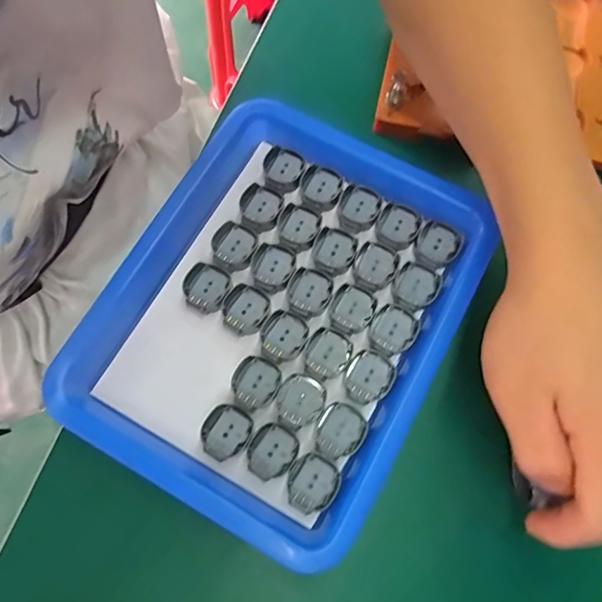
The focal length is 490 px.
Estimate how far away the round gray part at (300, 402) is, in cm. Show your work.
Edge pixels: (297, 374), (297, 430)
Real span ≈ 3.0 cm
Span in pixels = 430 − 374 = 56 px
Depth = focal length × real span / span in pixels = 490 × 3.0 / 56 = 26.2 cm
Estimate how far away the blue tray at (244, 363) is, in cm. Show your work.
Edge pixels: (399, 158), (184, 504)
Real span ≈ 22.6 cm
Span in pixels = √((399 − 184)² + (504 − 158)²) = 407 px
Depth = focal length × real span / span in pixels = 490 × 22.6 / 407 = 27.2 cm
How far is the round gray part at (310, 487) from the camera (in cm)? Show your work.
Edge pixels: (328, 460), (295, 508)
Real span ≈ 2.9 cm
Span in pixels = √((328 − 295)² + (508 − 460)²) = 58 px
Depth = focal length × real span / span in pixels = 490 × 2.9 / 58 = 24.5 cm
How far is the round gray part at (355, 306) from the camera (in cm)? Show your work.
Edge pixels: (362, 290), (342, 332)
Real span ≈ 2.7 cm
Span in pixels = √((362 − 342)² + (332 − 290)²) = 47 px
Depth = focal length × real span / span in pixels = 490 × 2.7 / 47 = 28.1 cm
